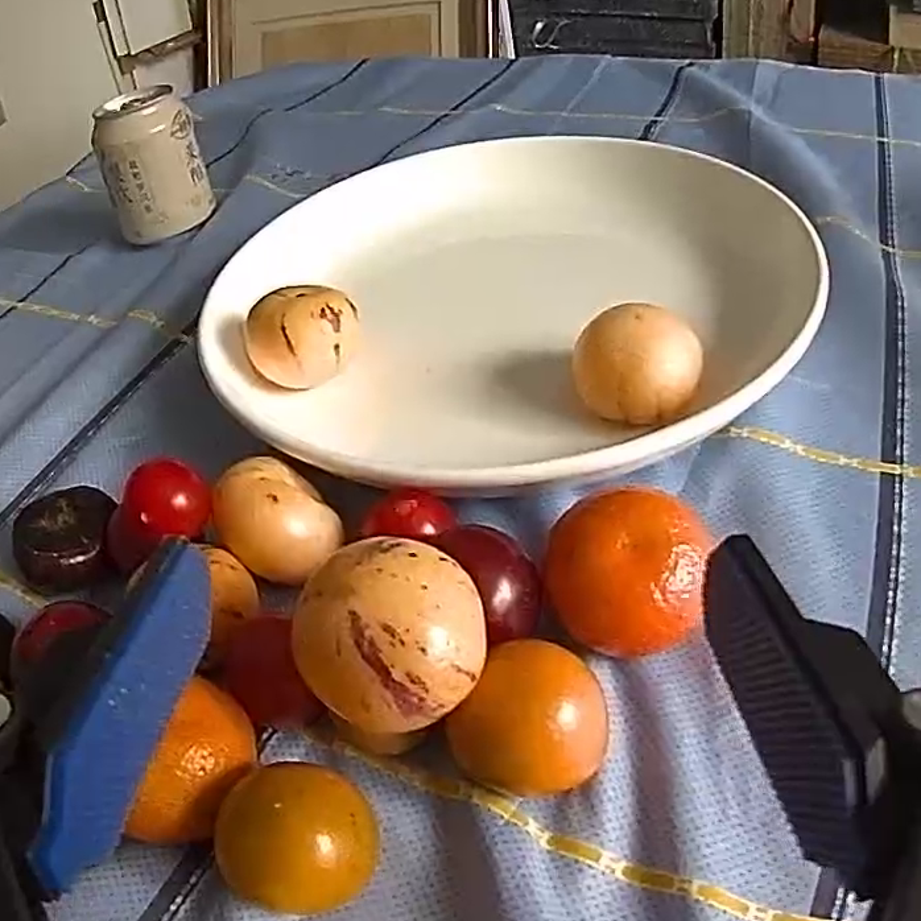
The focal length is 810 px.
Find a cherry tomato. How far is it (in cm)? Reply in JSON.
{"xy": [412, 512], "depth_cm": 23.1}
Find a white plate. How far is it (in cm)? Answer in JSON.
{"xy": [478, 256], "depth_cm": 39.1}
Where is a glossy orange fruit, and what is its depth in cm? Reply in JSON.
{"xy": [529, 732], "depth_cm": 16.4}
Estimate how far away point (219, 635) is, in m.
0.21
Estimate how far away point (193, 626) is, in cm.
11.1
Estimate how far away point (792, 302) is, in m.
0.29
